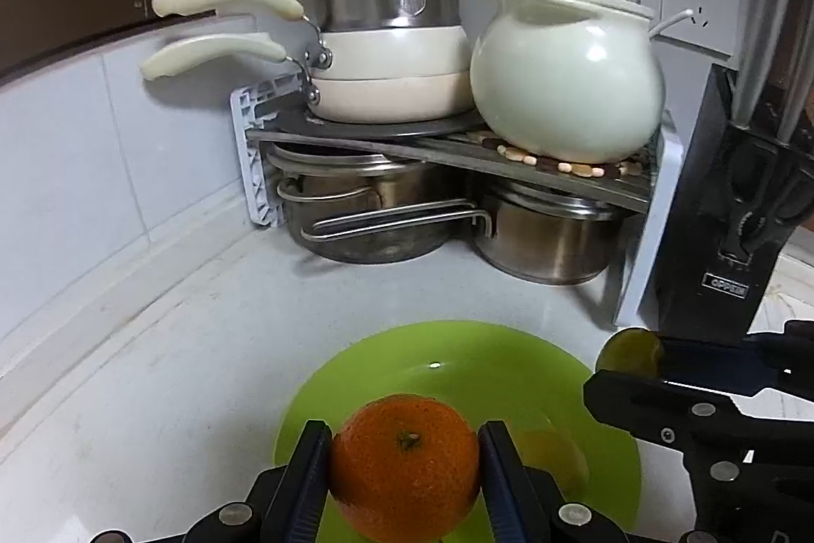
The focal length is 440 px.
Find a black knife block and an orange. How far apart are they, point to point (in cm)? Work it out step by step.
Black knife block: at (744, 190), depth ≈ 23.0 cm
Orange: at (407, 455), depth ≈ 10.0 cm
Offset across the image ≈ 26.7 cm
Depth offset = 23.0 − 10.0 = 13.0 cm
Straight-line distance = √(offset across the image² + depth offset²) = √(26.7² + 13.0²) = 29.7 cm
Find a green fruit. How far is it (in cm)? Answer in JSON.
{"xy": [633, 352], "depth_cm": 13.9}
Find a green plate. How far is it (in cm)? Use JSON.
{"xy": [490, 371], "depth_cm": 31.0}
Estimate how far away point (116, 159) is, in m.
0.32
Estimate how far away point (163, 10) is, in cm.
24.7
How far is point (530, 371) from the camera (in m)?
0.30
